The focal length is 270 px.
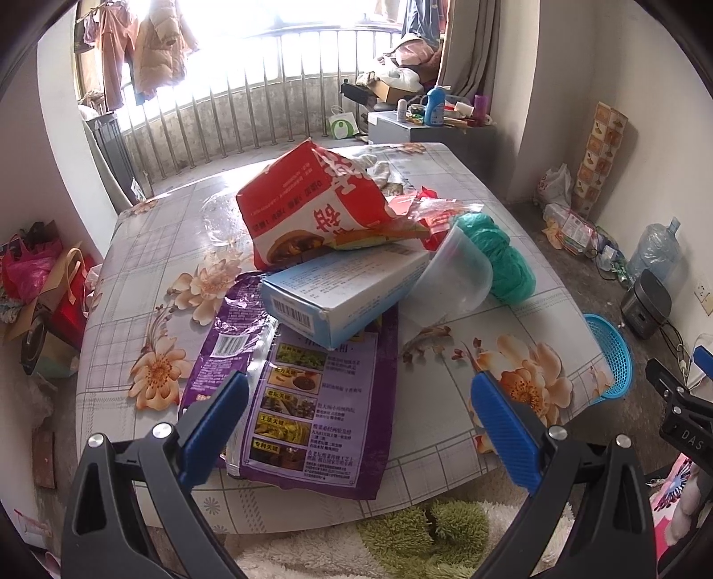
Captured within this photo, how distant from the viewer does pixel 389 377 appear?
191 millimetres

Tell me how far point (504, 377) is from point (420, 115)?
3.918 feet

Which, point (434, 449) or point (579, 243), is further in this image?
point (579, 243)

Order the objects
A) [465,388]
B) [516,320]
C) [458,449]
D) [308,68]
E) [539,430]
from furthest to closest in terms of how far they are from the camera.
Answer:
[308,68], [516,320], [465,388], [458,449], [539,430]

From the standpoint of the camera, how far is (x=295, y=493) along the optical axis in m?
0.157

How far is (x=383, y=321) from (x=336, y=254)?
70 millimetres

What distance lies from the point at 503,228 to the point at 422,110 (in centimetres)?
103.1

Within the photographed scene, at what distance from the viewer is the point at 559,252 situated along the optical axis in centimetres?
103.2

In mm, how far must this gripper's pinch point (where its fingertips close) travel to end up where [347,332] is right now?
51

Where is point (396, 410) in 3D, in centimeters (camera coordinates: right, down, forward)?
(3.1, 8.6, 19.7)

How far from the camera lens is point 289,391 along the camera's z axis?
0.173 meters

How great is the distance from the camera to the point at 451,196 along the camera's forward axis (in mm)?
398

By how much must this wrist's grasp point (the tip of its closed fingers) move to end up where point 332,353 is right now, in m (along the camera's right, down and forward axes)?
(-0.018, 0.005, 0.067)

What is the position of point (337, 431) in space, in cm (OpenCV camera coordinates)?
(-1.3, 8.6, 16.3)

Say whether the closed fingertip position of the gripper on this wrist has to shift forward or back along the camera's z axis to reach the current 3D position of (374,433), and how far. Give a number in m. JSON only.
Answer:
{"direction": "forward", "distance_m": 0.036}

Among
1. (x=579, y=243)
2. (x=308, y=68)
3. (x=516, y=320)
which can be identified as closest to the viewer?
(x=516, y=320)

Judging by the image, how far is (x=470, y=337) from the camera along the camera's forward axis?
23.7cm

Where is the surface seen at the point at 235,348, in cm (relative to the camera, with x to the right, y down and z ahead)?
(-10.2, 4.1, 21.1)

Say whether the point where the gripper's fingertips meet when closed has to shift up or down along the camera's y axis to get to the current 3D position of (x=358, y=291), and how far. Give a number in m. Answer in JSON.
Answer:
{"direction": "up", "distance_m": 0.040}

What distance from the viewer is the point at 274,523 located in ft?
0.460

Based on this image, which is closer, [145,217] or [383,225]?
[383,225]

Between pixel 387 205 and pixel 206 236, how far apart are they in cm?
27.9

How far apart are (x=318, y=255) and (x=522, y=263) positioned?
0.201 meters

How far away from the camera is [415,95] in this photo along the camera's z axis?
4.120 ft

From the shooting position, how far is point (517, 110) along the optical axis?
0.942 m

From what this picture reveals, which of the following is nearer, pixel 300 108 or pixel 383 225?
pixel 383 225

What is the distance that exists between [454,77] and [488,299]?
145.5 centimetres
